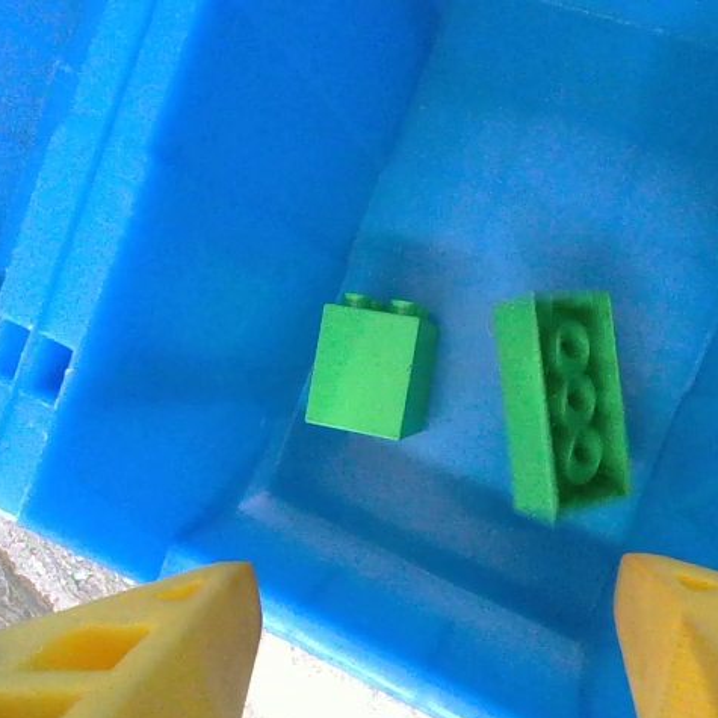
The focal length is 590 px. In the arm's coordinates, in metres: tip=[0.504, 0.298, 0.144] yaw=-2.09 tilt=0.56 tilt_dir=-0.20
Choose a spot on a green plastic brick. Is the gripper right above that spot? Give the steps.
Green plastic brick: at (555, 339)
Spot straight below the gripper: (500, 491)
Gap right in the picture ≈ 0.021 m
Gap up in the picture ≈ 0.049 m
Picture right, in the arm's axes = (cos(yaw), sin(yaw)) = (cos(-2.09), sin(-2.09)) = (-0.496, -0.868)
Picture up, in the arm's axes = (-sin(yaw), cos(yaw)) = (0.868, -0.496)
Move = gap right · picture right + gap up · picture up = 0.021 · (-0.496, -0.868) + 0.049 · (0.868, -0.496) = (0.032, -0.043) m
Goal = tip + move = (0.504, 0.298) + (0.032, -0.043) = (0.536, 0.255) m
Length of the move = √(0.032² + (-0.043)²) = 0.054 m
Lined up (within 0.02 m)? 0.054 ≥ 0.02, so no
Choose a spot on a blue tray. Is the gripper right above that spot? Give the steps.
Blue tray: at (236, 162)
Spot straight below the gripper: (500, 491)
Gap right in the picture ≈ -0.050 m
Gap up in the picture ≈ 0.086 m
Picture right, in the arm's axes = (cos(yaw), sin(yaw)) = (cos(-2.09), sin(-2.09)) = (-0.496, -0.868)
Picture up, in the arm's axes = (-sin(yaw), cos(yaw)) = (0.868, -0.496)
Move = gap right · picture right + gap up · picture up = -0.050 · (-0.496, -0.868) + 0.086 · (0.868, -0.496) = (0.099, 0.001) m
Goal = tip + move = (0.504, 0.298) + (0.099, 0.001) = (0.603, 0.299) m
Length of the move = √(0.099² + 0.001²) = 0.099 m
Lined up (within 0.02 m)? 0.099 ≥ 0.02, so no
